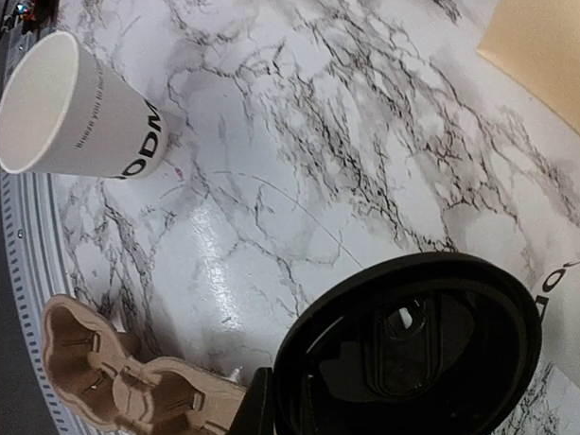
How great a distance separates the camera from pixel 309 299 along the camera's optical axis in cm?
20.6

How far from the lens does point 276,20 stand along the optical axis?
22.4 centimetres

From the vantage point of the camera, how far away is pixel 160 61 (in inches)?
9.66

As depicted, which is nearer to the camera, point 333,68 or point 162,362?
point 162,362

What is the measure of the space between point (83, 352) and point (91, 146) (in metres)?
0.195

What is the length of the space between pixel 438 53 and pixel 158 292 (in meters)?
0.272

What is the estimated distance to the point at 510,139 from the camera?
7.21 inches

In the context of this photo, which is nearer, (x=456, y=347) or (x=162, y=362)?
(x=456, y=347)

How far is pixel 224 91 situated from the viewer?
229 millimetres

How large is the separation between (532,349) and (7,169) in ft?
0.826

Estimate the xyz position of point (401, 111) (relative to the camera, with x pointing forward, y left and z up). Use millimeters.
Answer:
(201, -74, 70)

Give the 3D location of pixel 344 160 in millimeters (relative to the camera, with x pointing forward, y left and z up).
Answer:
(207, -35, 37)

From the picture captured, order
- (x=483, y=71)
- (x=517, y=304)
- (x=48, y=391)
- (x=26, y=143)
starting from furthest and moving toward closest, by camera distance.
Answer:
(x=48, y=391), (x=483, y=71), (x=26, y=143), (x=517, y=304)

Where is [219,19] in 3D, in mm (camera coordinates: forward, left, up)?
(236, 59, 167)

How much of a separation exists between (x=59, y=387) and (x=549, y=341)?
0.361m

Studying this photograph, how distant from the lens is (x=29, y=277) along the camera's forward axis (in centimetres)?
27.2

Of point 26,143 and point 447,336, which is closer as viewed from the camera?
point 447,336

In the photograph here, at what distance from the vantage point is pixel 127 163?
20.1cm

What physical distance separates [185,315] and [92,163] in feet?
0.412

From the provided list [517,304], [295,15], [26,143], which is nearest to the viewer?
[517,304]

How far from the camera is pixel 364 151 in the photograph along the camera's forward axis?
0.205 m

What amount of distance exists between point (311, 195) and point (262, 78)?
0.095 m

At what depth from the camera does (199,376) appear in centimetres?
17.4
